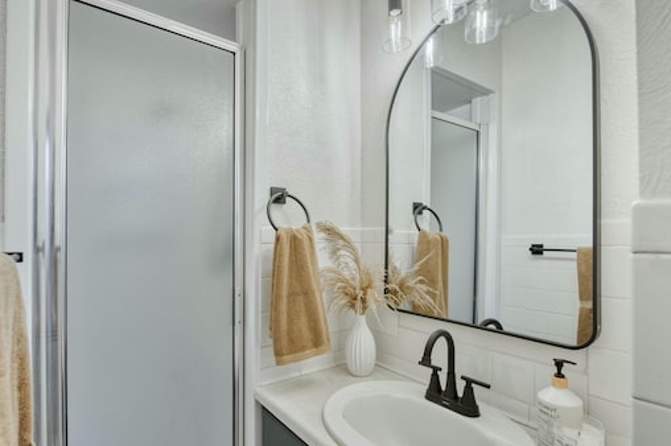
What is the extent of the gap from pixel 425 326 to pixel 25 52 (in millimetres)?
1376

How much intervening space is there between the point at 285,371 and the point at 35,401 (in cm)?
71

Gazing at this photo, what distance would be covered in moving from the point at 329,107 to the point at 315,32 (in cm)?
29

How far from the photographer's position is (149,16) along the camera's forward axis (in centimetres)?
109

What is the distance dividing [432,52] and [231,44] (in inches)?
27.6

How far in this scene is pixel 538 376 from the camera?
2.99 ft

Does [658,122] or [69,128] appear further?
[69,128]

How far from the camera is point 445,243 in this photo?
1.18 meters

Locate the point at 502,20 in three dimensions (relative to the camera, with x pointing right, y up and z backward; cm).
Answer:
(49, 59, -105)

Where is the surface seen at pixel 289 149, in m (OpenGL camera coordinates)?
(-0.17, 0.27, -1.27)

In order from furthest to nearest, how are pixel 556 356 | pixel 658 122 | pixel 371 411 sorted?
pixel 371 411
pixel 556 356
pixel 658 122

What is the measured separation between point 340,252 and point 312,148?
1.37 ft

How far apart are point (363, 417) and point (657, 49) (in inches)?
41.3

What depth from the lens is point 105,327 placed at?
3.16 ft

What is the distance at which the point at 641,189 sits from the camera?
417 mm

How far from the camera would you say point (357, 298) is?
123 centimetres

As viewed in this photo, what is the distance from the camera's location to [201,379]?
3.68ft

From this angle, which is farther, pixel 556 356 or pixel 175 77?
pixel 175 77

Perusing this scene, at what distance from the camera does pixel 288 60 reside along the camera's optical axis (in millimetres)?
1292

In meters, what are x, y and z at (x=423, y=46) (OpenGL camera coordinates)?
(0.31, 0.62, -1.26)

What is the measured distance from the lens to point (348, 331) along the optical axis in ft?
4.55

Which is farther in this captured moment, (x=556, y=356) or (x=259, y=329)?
(x=259, y=329)

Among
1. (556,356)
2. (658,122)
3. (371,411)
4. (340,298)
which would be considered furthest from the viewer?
(340,298)
